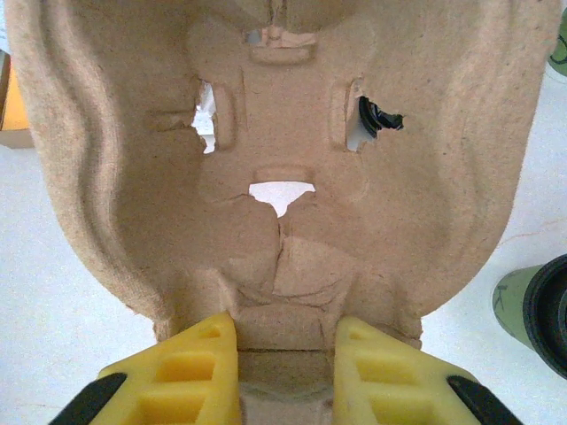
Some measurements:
### The spot at 275,290 or the spot at 465,291: which one is nearer the camera?
spot at 275,290

### Compute the depth of the spot at 127,229 in camera coordinates. I need it in centimeters. Just the number.
8.3

### From the camera's point of view, is the spot at 28,38 or the spot at 133,343 farther away?
spot at 133,343

### the depth at the spot at 71,375, in centimeters? Just the number.
39.9

### please estimate depth for the spot at 322,370
I need it in centimeters. Just the number.
8.6

### Between the spot at 322,370 and the spot at 275,290, how far is it, in centimeters? Just the number.
2.3

### Say how far the spot at 133,343 is from the spot at 28,38. I need it in centimeters. Just the number.
39.1

